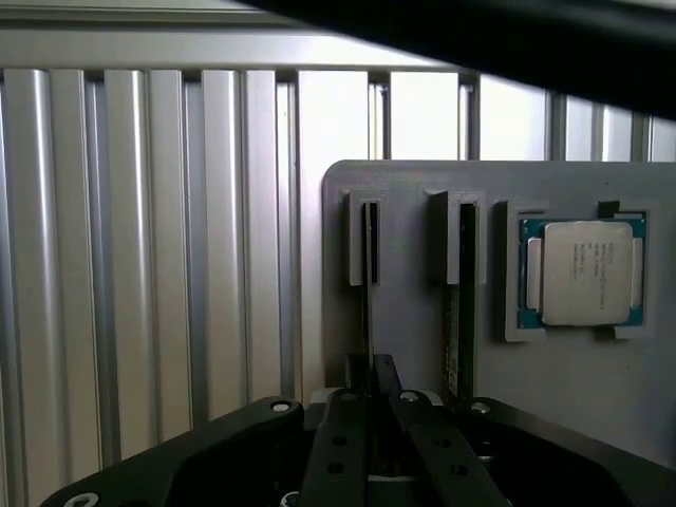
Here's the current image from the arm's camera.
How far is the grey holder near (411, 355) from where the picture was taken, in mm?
It's 177mm away.
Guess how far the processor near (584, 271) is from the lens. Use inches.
Looks like 6.5in.
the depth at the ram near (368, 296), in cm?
Somewhere near 15.5cm.
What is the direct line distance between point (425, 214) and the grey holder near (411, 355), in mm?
Around 60mm.
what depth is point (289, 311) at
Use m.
Roughly 0.181m from the viewpoint.
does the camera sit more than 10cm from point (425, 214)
yes
